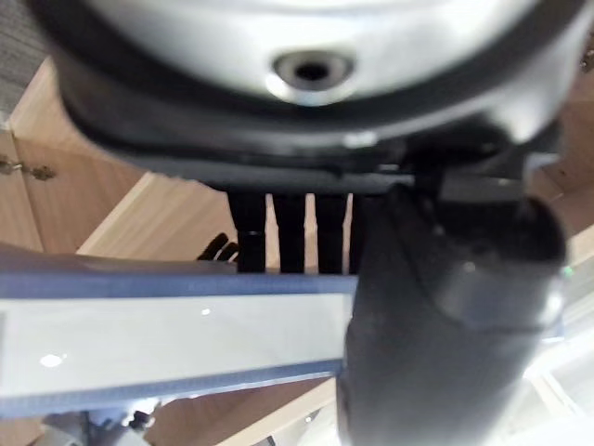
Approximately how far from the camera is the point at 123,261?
0.262 feet

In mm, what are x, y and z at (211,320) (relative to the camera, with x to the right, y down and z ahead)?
(-24, 19, 67)

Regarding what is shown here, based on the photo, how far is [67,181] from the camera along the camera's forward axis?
26.14 inches

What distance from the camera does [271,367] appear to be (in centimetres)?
9.2

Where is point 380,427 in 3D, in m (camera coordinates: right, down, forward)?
(0.017, 0.046, 0.069)

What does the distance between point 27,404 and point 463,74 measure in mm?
106

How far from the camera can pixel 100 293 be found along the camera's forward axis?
0.177 ft

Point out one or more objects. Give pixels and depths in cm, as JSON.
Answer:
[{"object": "folder", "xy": [168, 339], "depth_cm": 6.6}]

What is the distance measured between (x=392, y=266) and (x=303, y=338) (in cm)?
3.8

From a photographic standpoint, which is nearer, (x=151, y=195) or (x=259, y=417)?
(x=259, y=417)

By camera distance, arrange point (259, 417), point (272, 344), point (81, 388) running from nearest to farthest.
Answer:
point (81, 388) < point (272, 344) < point (259, 417)

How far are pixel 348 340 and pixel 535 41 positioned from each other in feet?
0.194

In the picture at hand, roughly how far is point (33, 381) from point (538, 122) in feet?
0.332

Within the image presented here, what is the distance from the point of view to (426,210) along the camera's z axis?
0.152 ft

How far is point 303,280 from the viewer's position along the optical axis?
0.070 metres

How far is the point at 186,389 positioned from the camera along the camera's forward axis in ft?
0.282

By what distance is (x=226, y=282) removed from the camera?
6.2cm

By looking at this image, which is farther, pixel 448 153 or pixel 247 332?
pixel 247 332
